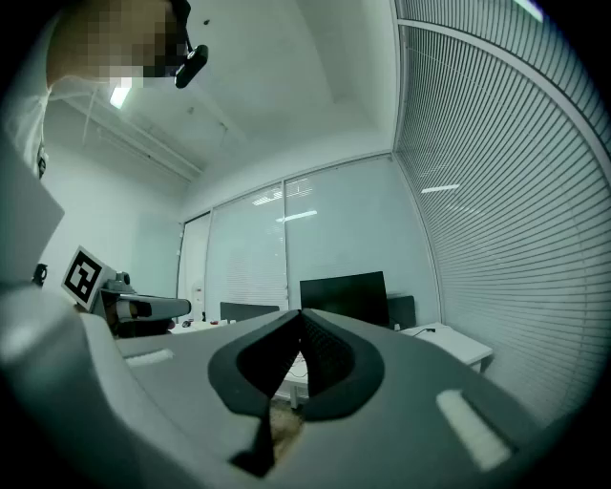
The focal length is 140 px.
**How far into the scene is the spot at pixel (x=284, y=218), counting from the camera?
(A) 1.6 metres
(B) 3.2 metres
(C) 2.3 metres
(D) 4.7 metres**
A

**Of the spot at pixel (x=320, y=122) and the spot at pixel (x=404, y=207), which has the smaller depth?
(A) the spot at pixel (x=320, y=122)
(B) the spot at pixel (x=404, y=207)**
B

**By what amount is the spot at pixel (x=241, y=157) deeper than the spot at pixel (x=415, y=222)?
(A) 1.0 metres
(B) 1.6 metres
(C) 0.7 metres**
A

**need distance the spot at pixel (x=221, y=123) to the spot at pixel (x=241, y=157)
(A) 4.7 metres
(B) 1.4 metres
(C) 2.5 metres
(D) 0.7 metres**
D

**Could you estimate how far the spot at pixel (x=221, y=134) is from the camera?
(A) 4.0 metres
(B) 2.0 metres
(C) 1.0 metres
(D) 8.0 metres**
B

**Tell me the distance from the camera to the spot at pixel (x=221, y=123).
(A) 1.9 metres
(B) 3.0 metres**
A

